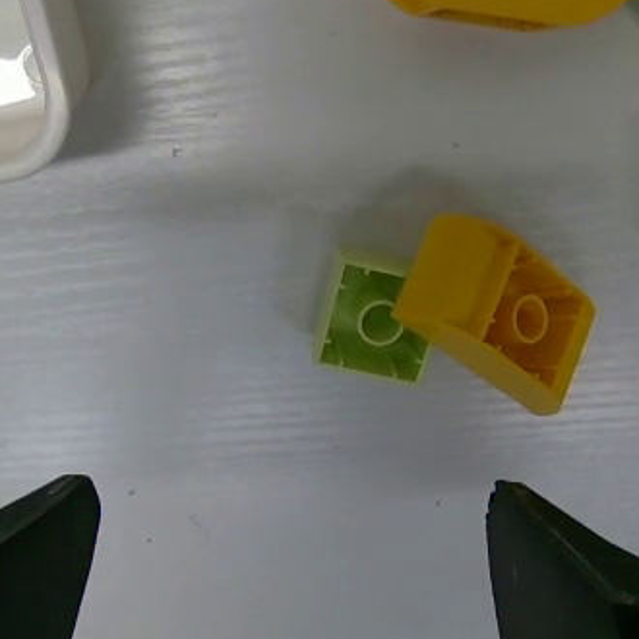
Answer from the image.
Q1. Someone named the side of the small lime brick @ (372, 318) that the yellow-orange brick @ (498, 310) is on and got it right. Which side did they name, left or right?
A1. right

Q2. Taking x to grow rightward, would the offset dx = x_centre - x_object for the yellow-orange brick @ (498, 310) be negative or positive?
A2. negative

